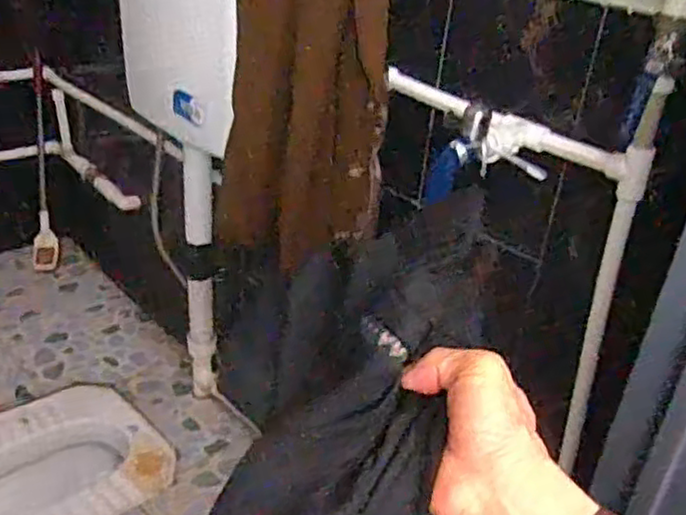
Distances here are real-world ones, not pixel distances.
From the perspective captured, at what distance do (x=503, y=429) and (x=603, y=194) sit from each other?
467 millimetres

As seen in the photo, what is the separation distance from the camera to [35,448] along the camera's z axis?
1.299m

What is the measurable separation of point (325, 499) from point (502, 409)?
2.236 ft

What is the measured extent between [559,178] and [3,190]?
136.1cm

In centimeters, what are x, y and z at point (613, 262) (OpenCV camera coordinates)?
(29.8, 0.6, 73.5)

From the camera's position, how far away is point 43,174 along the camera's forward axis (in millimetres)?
1677

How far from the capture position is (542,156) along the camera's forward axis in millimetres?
766

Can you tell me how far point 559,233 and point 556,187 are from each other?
0.055 metres

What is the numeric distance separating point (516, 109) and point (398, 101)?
0.164 metres

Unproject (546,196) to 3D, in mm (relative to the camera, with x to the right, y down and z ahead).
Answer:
(236, -69, 779)

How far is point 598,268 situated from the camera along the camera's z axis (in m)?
0.753

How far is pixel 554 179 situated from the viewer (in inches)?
30.12

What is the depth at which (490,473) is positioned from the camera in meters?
0.317

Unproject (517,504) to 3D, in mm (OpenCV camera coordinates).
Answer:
(82, 114, 310)

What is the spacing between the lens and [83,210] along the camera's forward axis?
171.5 cm

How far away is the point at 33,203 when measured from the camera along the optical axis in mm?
1696

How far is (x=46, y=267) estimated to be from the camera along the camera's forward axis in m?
1.710
